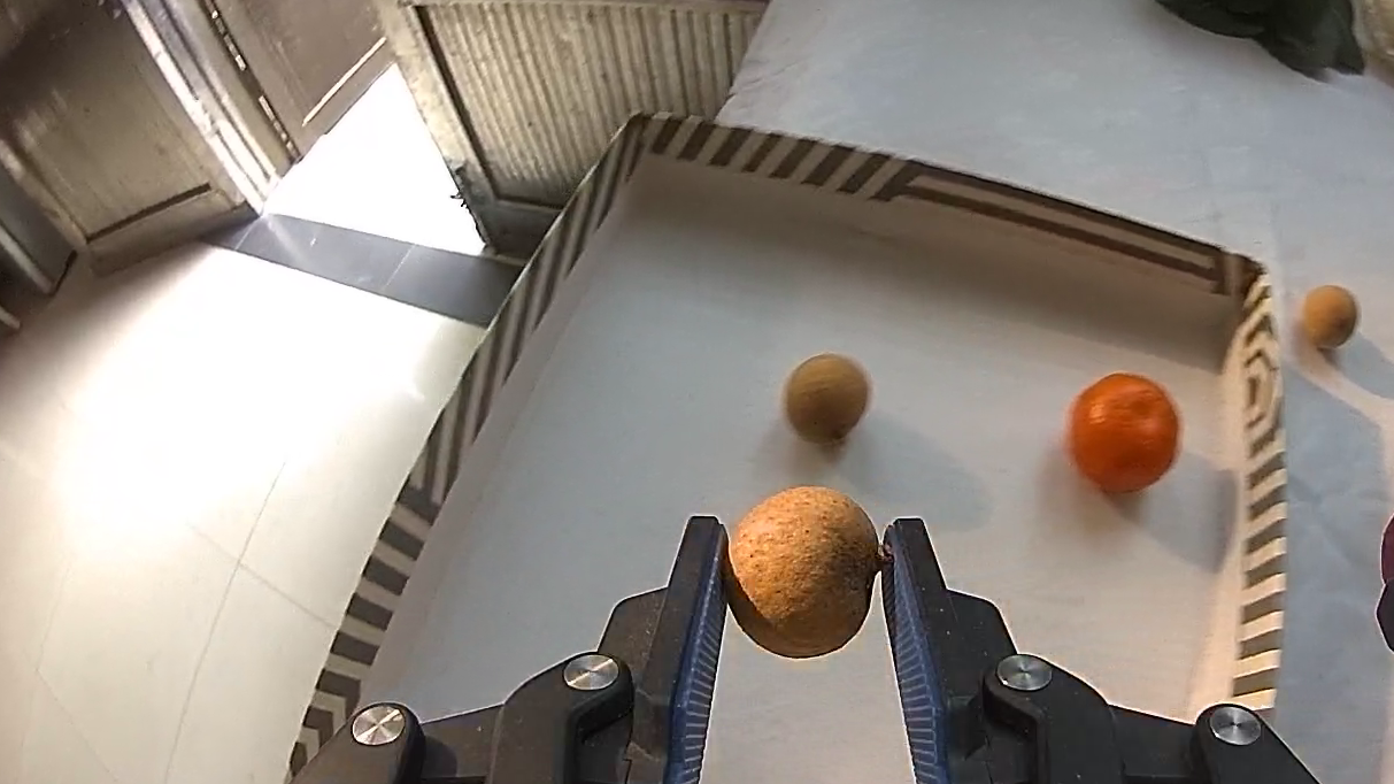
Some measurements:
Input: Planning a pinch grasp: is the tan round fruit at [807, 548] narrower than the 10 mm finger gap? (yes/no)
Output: No.
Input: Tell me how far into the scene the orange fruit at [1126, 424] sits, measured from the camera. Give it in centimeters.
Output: 17.9 cm.
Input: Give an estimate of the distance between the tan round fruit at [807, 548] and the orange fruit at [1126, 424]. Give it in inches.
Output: 4.5 in.
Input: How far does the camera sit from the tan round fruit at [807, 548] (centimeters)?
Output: 10.7 cm.
